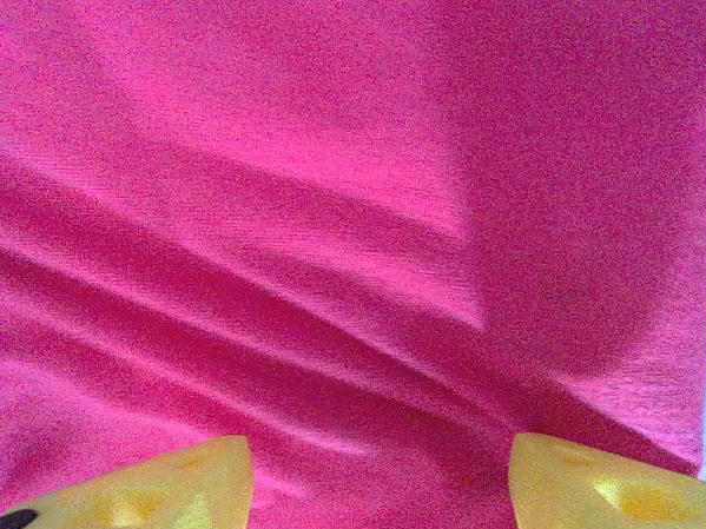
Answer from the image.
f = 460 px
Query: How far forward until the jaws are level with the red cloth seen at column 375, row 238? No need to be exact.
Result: Approx. 0.02 m
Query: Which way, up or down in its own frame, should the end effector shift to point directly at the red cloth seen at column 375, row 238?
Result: Up
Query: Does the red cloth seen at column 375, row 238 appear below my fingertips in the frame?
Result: No
